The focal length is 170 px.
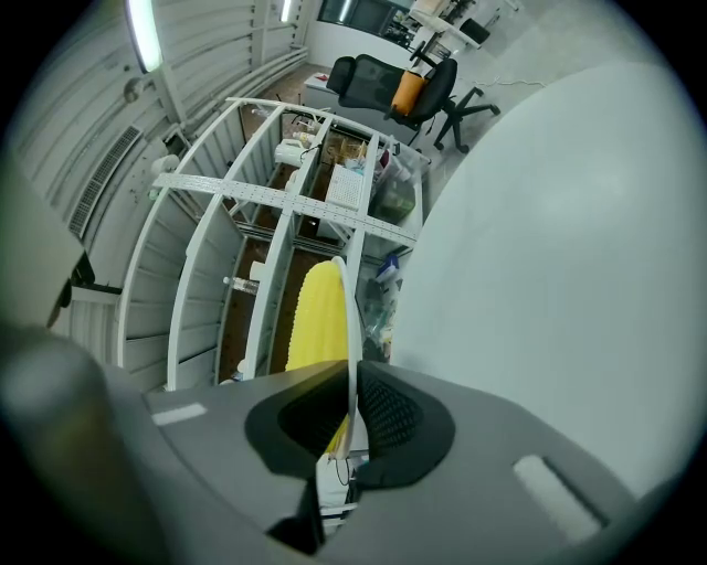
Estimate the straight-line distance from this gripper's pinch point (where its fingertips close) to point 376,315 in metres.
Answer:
1.088

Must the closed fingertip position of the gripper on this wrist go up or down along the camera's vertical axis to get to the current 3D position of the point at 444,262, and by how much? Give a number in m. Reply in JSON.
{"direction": "up", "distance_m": 0.075}

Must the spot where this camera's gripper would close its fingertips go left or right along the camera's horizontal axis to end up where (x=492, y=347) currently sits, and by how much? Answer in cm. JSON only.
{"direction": "right", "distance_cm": 11.8}

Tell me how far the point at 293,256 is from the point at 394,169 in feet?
3.507

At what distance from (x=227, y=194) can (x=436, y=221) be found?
101.6 centimetres

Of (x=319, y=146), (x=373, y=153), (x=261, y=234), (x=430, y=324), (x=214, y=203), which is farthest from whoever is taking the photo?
(x=261, y=234)

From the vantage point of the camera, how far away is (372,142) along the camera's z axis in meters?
1.105

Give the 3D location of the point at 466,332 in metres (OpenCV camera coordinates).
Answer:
(0.104, 0.049, 0.137)

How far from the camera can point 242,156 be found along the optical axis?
2.492 ft

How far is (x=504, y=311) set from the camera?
0.106 m

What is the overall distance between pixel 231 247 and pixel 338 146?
1.176 meters

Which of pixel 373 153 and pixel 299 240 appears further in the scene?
pixel 299 240

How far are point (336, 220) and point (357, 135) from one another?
3.407 feet

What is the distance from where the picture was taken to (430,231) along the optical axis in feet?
0.730

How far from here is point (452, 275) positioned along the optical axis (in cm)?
17.0

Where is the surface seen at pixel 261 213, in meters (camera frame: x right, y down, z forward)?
(-0.848, -0.602, 1.322)

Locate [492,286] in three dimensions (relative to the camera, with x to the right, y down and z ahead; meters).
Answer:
(0.118, 0.005, 0.122)

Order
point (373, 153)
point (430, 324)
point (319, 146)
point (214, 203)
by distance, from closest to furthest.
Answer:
point (430, 324) < point (214, 203) < point (319, 146) < point (373, 153)

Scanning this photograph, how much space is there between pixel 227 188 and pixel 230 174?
3.91 inches

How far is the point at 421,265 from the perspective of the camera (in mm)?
229

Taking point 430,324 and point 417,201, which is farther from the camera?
point 417,201

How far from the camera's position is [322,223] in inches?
47.38

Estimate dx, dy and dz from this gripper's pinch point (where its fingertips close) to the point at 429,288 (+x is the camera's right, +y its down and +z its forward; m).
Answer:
(0.101, -0.043, 0.097)

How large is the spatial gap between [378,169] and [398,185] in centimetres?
27.3

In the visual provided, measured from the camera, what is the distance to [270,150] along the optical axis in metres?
1.130

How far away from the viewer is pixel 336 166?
968 millimetres

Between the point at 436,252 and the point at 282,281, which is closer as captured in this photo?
the point at 436,252
